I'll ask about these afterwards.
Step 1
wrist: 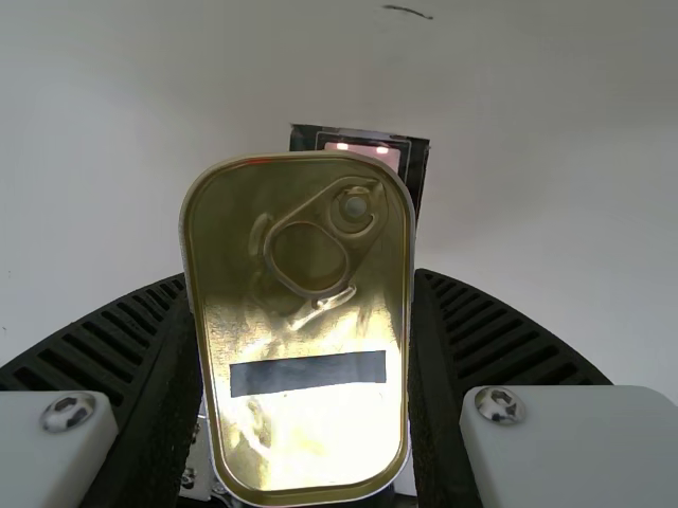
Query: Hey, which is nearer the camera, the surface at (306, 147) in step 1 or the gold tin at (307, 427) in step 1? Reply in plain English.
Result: Of the surface at (306, 147) in step 1 and the gold tin at (307, 427) in step 1, the camera is closer to the gold tin at (307, 427) in step 1.
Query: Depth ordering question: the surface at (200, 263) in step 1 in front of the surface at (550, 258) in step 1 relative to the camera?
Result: Yep
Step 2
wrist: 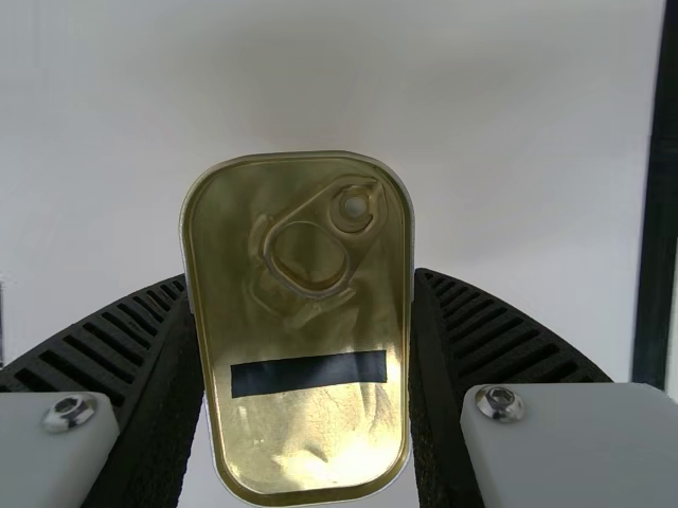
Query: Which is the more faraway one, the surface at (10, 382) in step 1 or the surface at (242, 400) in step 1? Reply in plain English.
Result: Of the surface at (10, 382) in step 1 and the surface at (242, 400) in step 1, the more distant from the viewpoint is the surface at (242, 400) in step 1.
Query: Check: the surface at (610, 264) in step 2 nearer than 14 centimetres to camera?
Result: Nope
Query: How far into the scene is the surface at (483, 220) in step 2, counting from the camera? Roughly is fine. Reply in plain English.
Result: From the lens, the surface at (483, 220) in step 2 is about 23 centimetres away.
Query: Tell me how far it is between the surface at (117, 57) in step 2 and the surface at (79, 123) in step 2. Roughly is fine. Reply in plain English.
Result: The segment joining the surface at (117, 57) in step 2 and the surface at (79, 123) in step 2 has a length of 5 centimetres.
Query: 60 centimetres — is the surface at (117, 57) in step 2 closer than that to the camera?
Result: Yep
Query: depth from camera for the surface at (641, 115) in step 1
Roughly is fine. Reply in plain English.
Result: The surface at (641, 115) in step 1 is at a depth of 20 centimetres.
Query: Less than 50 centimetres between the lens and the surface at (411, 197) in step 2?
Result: Yep
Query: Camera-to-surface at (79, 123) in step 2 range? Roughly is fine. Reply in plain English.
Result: Along the camera's viewing axis, the surface at (79, 123) in step 2 is 25 centimetres out.
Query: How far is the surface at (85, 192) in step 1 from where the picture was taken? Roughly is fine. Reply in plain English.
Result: The distance between the camera and the surface at (85, 192) in step 1 comes out to 23 centimetres.
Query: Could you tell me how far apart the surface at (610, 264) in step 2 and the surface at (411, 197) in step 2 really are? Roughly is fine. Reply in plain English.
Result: Going straight from the surface at (610, 264) in step 2 to the surface at (411, 197) in step 2 covers 11 centimetres.
